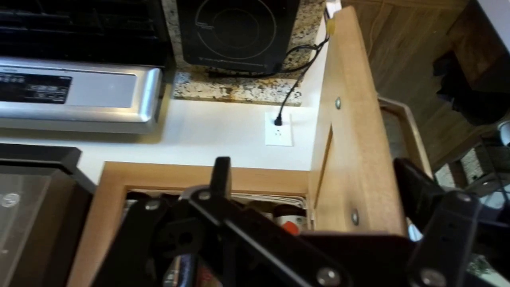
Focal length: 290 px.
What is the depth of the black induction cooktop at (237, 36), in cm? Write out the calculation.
Physical size ≈ 28.9 cm
Opposite edges: (181, 36), (290, 36)
Size in the image = 290 − 181 = 109 px
Depth = focal length × physical size ÷ size in the image = 290 × 28.9 ÷ 109 = 76.9 cm
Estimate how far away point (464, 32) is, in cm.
184.0
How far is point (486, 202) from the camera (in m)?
3.307
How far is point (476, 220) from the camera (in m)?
0.096
